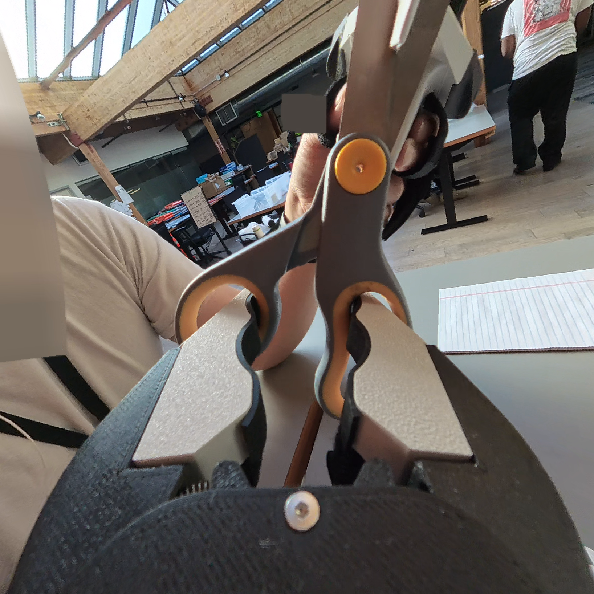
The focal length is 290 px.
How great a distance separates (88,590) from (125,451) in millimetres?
25

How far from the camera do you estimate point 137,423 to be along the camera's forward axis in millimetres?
70

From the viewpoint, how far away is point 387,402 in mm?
72

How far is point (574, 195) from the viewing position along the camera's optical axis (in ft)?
7.578

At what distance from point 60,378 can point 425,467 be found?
371 mm

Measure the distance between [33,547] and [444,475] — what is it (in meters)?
0.075

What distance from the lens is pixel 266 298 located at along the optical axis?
11.7cm

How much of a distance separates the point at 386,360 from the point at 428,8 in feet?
0.360

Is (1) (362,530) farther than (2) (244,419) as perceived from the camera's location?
No

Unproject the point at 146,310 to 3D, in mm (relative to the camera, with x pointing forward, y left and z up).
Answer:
(388, 194, -20)

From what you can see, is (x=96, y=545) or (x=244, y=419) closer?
(x=96, y=545)

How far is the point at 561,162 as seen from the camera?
9.447 feet

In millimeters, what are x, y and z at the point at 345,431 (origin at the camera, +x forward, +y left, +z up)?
(79, -14, -38)

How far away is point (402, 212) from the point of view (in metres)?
0.210

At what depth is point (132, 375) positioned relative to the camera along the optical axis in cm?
36.3

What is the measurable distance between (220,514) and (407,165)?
0.181 meters

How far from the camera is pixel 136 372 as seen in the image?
0.366 m

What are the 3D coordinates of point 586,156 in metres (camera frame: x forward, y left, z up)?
(2.762, -2.800, 1.338)

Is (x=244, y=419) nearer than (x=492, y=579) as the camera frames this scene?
No

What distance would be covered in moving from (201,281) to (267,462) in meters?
0.272

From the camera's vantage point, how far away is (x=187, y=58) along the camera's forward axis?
5.009 meters
